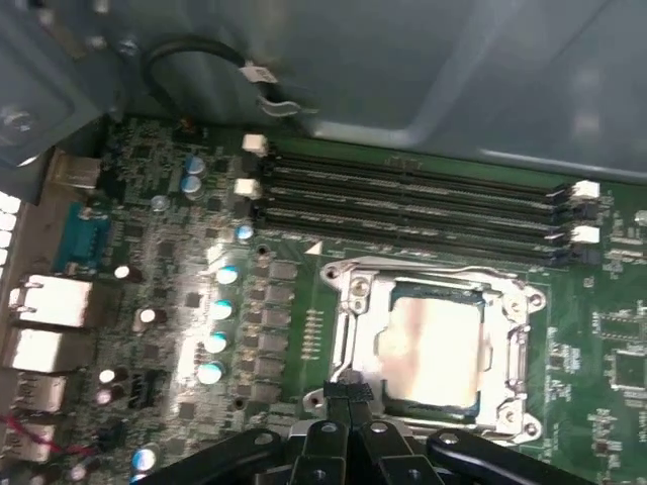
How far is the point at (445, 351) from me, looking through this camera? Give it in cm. 17.1 cm
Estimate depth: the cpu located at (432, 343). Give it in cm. 17.1 cm
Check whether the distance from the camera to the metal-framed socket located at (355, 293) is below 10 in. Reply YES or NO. YES
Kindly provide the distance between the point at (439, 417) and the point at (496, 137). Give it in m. 0.125 m
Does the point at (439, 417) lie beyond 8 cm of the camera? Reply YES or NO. YES
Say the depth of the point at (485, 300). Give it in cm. 17.7 cm
